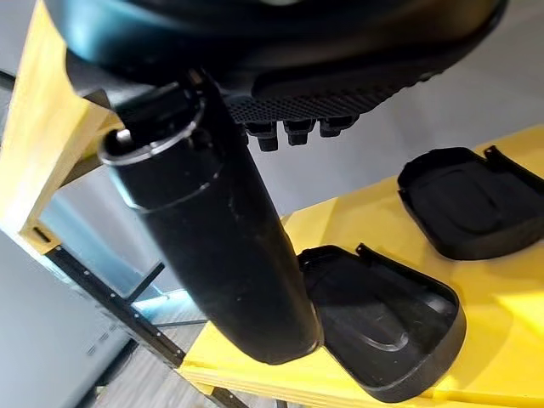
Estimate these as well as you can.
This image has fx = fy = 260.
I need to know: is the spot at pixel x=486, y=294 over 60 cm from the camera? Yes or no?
no

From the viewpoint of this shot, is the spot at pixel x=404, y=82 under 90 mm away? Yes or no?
yes

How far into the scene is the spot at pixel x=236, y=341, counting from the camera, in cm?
about 7.8 cm

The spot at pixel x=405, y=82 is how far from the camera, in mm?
about 63 mm

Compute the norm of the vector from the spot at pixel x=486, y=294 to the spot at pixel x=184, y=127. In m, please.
about 0.338 m

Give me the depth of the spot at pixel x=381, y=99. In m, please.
about 0.072 m

